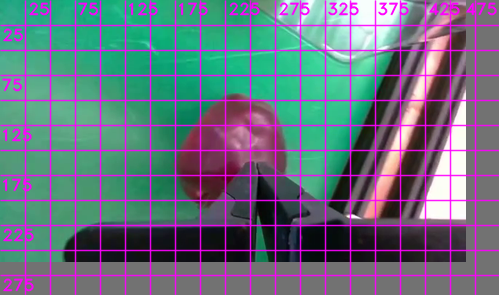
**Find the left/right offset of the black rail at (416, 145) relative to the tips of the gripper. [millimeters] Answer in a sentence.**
Seen from the wrist camera, the black rail at (416, 145) is offset from the fingertips by 156 mm right.

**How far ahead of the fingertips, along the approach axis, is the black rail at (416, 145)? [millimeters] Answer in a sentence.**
Depth-wise, along the approach, the black rail at (416, 145) lies in front of the fingers by 104 mm.

